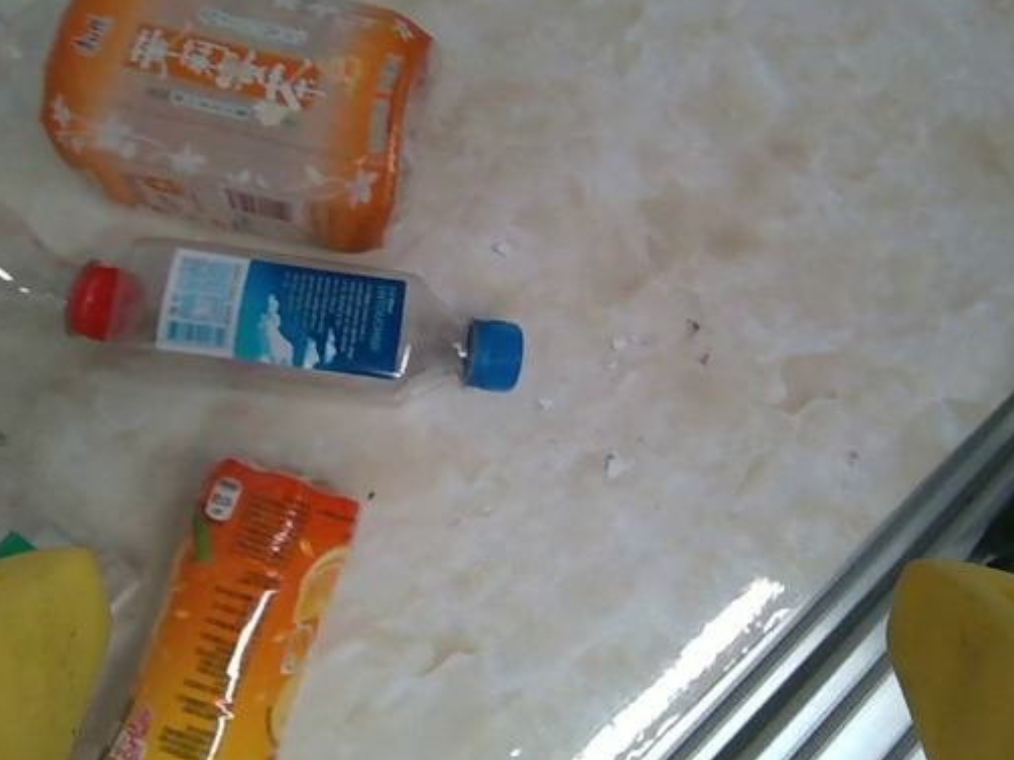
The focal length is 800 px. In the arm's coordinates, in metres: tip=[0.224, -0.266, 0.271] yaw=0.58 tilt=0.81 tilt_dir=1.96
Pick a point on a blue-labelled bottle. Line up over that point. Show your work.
Blue-labelled bottle: at (285, 317)
Going straight down, the gripper lands at: (378, 585)
Gap right in the picture ≈ -0.043 m
Gap up in the picture ≈ 0.098 m
Picture right, in the arm's axes = (cos(yaw), sin(yaw)) = (cos(0.58), sin(0.58)) = (0.836, 0.548)
Picture up, in the arm's axes = (-sin(yaw), cos(yaw)) = (-0.548, 0.836)
Move = gap right × picture right + gap up × picture up = -0.043 × (0.836, 0.548) + 0.098 × (-0.548, 0.836) = (-0.090, 0.058) m
Target = tip + move = (0.224, -0.266) + (-0.090, 0.058) = (0.134, -0.208) m
Distance to move = √((-0.090)² + 0.058²) = 0.107 m
Lined up before the move (within 0.02 m)? 0.107 ≥ 0.02, so no
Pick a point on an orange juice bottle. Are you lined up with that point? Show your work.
Orange juice bottle: at (234, 623)
Going straight down, the gripper lands at: (378, 585)
Gap right in the picture ≈ -0.051 m
Gap up in the picture ≈ -0.012 m
Picture right, in the arm's axes = (cos(yaw), sin(yaw)) = (cos(0.58), sin(0.58)) = (0.836, 0.548)
Picture up, in the arm's axes = (-sin(yaw), cos(yaw)) = (-0.548, 0.836)
Move = gap right × picture right + gap up × picture up = -0.051 × (0.836, 0.548) + (-0.012) × (-0.548, 0.836) = (-0.036, -0.038) m
Target = tip + move = (0.224, -0.266) + (-0.036, -0.038) = (0.188, -0.304) m
Distance to move = √((-0.036)² + (-0.038)²) = 0.052 m
Lined up (within 0.02 m)? 0.052 ≥ 0.02, so no
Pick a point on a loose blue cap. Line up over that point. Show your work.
Loose blue cap: at (492, 353)
Going straight down, the gripper lands at: (378, 585)
Gap right in the picture ≈ 0.041 m
Gap up in the picture ≈ 0.093 m
Picture right, in the arm's axes = (cos(yaw), sin(yaw)) = (cos(0.58), sin(0.58)) = (0.836, 0.548)
Picture up, in the arm's axes = (-sin(yaw), cos(yaw)) = (-0.548, 0.836)
Move = gap right × picture right + gap up × picture up = 0.041 × (0.836, 0.548) + 0.093 × (-0.548, 0.836) = (-0.017, 0.100) m
Target = tip + move = (0.224, -0.266) + (-0.017, 0.100) = (0.207, -0.166) m
Distance to move = √((-0.017)² + 0.100²) = 0.101 m
Lined up before the move (within 0.02 m)? 0.101 ≥ 0.02, so no
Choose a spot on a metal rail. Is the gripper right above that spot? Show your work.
Metal rail: at (910, 523)
Going straight down, the gripper lands at: (378, 585)
Gap right in the picture ≈ 0.257 m
Gap up in the picture ≈ 0.030 m
Picture right, in the arm's axes = (cos(yaw), sin(yaw)) = (cos(0.58), sin(0.58)) = (0.836, 0.548)
Picture up, in the arm's axes = (-sin(yaw), cos(yaw)) = (-0.548, 0.836)
Move = gap right × picture right + gap up × picture up = 0.257 × (0.836, 0.548) + 0.030 × (-0.548, 0.836) = (0.198, 0.166) m
Target = tip + move = (0.224, -0.266) + (0.198, 0.166) = (0.422, -0.100) m
Distance to move = √(0.198² + 0.166²) = 0.258 m
Lined up (within 0.02 m)? 0.258 ≥ 0.02, so no
